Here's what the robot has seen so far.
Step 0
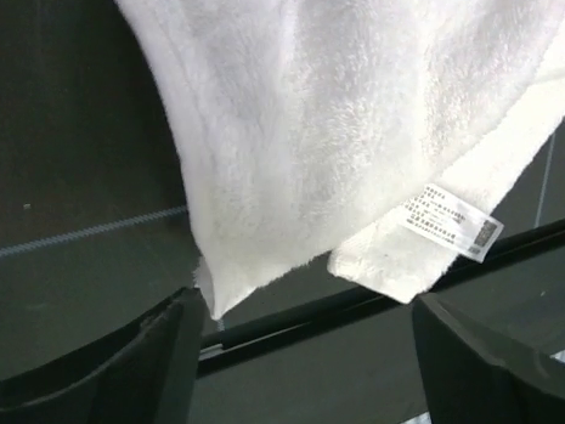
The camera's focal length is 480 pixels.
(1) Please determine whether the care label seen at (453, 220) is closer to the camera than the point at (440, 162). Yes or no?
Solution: no
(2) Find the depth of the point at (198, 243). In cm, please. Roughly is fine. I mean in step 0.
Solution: 15 centimeters
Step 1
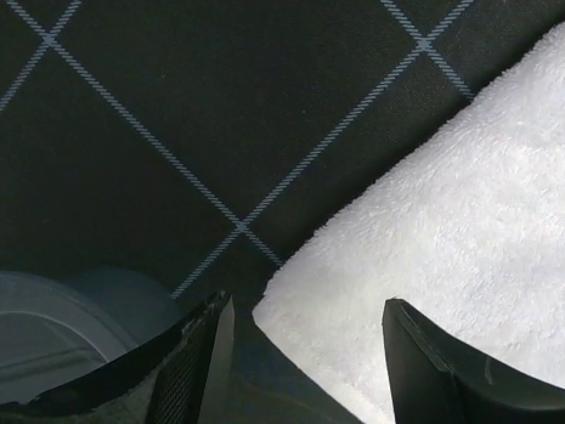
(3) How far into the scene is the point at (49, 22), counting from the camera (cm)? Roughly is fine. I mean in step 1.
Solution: 20 centimeters
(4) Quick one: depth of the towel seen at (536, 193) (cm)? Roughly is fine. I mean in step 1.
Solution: 18 centimeters
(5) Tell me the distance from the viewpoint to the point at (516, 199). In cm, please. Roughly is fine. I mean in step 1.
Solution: 18 centimeters
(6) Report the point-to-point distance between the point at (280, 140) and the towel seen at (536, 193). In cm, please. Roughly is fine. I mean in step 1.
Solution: 10 centimeters
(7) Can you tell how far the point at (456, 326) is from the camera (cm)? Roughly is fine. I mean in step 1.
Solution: 20 centimeters
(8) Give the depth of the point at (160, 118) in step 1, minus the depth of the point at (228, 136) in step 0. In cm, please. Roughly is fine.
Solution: 6 centimeters
